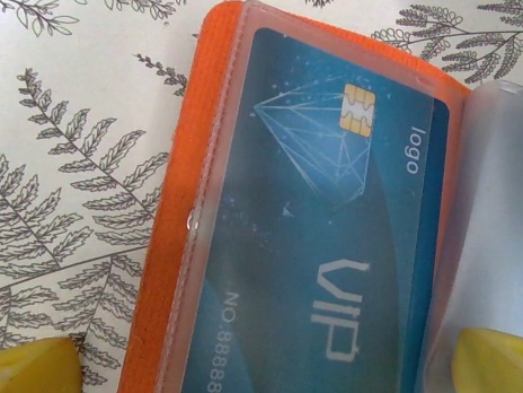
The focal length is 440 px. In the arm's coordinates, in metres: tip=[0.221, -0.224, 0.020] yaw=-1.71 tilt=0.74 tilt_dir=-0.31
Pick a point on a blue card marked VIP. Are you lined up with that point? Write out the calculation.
Blue card marked VIP: at (331, 262)
Spot straight below the gripper: (264, 354)
Gap right in the image ≈ 0.013 m
Gap up in the image ≈ 0.018 m
Image right, in the arm's axes = (cos(yaw), sin(yaw)) = (cos(-1.71), sin(-1.71)) = (-0.139, -0.990)
Image up, in the arm's axes = (-sin(yaw), cos(yaw)) = (0.990, -0.139)
Move = gap right × image right + gap up × image up = 0.013 × (-0.139, -0.990) + 0.018 × (0.990, -0.139) = (0.016, -0.015) m
New position = tip + move = (0.221, -0.224) + (0.016, -0.015) = (0.237, -0.239) m
Distance to move = √(0.016² + (-0.015)²) = 0.022 m
Lined up (within 0.02 m)? 0.022 ≥ 0.02, so no
